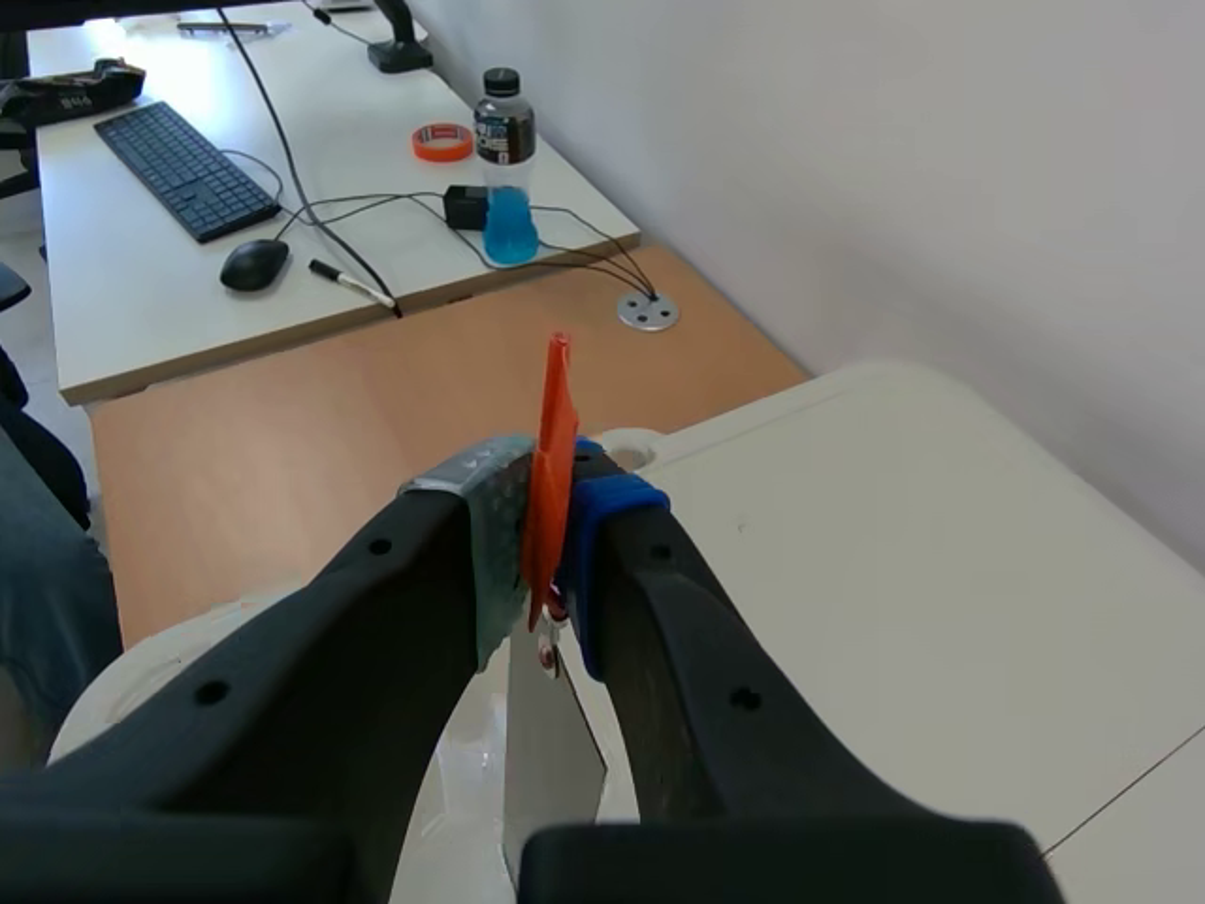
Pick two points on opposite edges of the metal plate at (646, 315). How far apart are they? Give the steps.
Actual span ≈ 7.4 cm
Edge pixels: (618, 311), (678, 311)
Apparent span = 678 - 618 = 60 px
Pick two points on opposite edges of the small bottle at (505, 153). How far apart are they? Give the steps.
Actual span ≈ 22.9 cm
Edge pixels: (504, 68), (507, 264)
Apparent span = √((507 - 504)² + (264 - 68)²) = 196 px
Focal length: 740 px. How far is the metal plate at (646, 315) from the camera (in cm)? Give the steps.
Depth = focal length · actual span / apparent span = 740 · 7.4 / 60 = 91.3 cm
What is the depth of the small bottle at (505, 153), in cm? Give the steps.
Depth = focal length · actual span / apparent span = 740 · 22.9 / 196 = 86.5 cm
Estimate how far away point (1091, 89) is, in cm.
48.9
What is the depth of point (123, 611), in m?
0.610
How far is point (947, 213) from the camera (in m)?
0.620
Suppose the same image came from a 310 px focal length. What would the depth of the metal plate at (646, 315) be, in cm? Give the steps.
Depth = focal length · actual span / apparent span = 310 · 7.4 / 60 = 38.2 cm
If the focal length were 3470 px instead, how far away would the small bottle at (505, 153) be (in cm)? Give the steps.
Depth = focal length · actual span / apparent span = 3470 · 22.9 / 196 = 405.4 cm
